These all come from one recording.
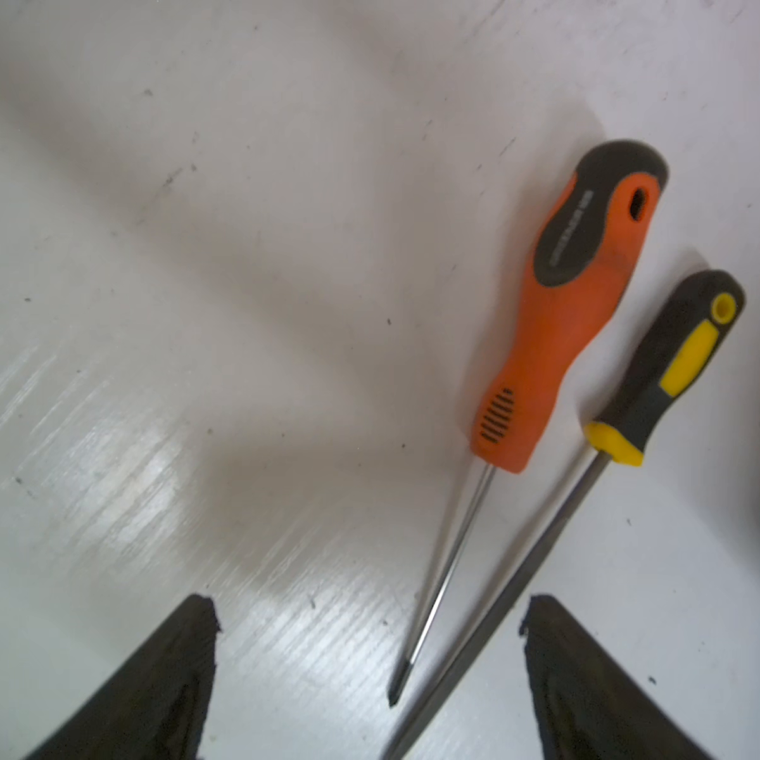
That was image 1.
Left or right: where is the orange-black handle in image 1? Right
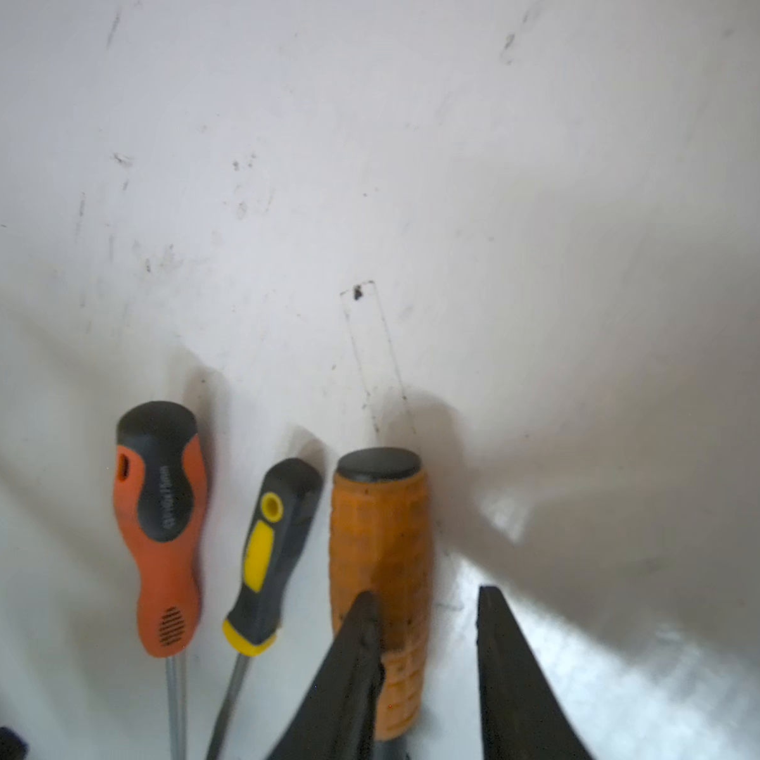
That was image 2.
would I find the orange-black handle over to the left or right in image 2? Left
